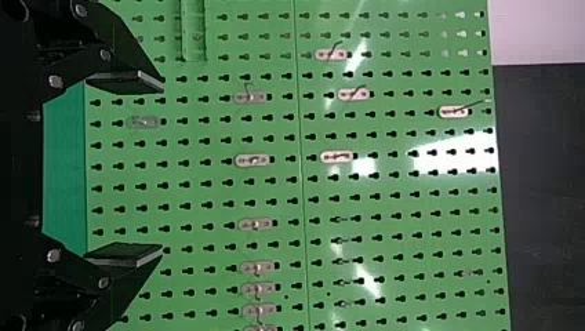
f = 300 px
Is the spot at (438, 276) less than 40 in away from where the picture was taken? Yes.
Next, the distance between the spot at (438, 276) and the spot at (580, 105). Around 62.1 in, point to point.
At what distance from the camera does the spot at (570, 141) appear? Depth: 63.7 in.
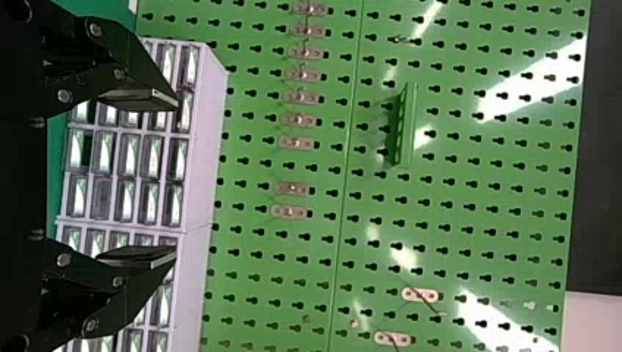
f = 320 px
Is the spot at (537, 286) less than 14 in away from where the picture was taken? No.
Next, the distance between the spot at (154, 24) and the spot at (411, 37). Around 25.2 in, point to point.
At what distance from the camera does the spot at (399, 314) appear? Depth: 30.1 in.
